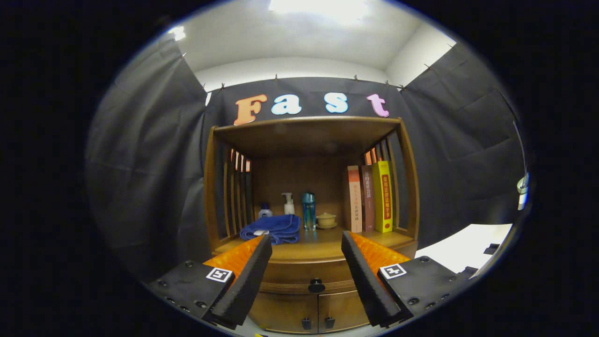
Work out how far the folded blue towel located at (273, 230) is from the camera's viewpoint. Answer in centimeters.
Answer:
45.3 centimeters
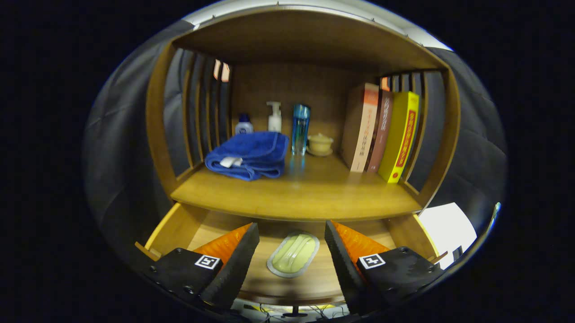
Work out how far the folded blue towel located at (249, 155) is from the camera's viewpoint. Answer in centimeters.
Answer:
32.0 centimeters
